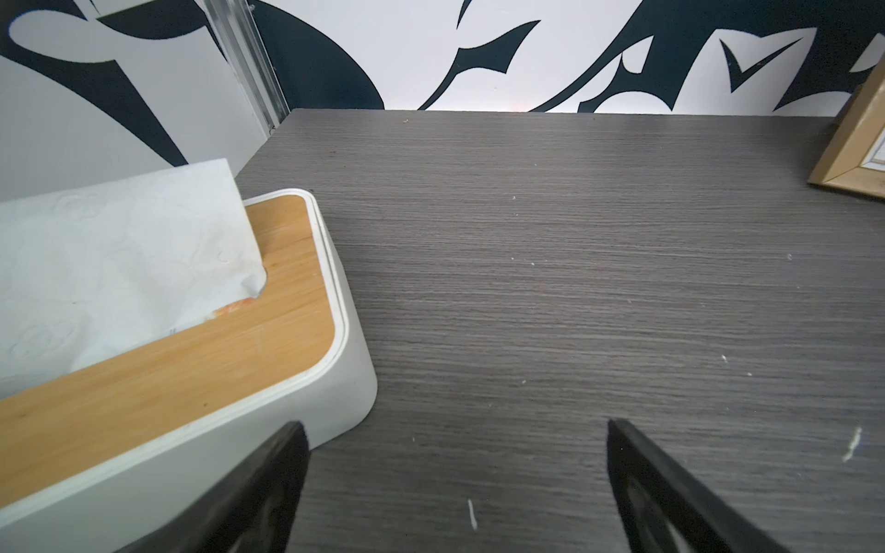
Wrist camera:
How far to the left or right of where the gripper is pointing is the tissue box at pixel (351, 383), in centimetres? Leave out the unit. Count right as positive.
-4.3

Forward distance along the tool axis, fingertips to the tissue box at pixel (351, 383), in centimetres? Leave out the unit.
3.8

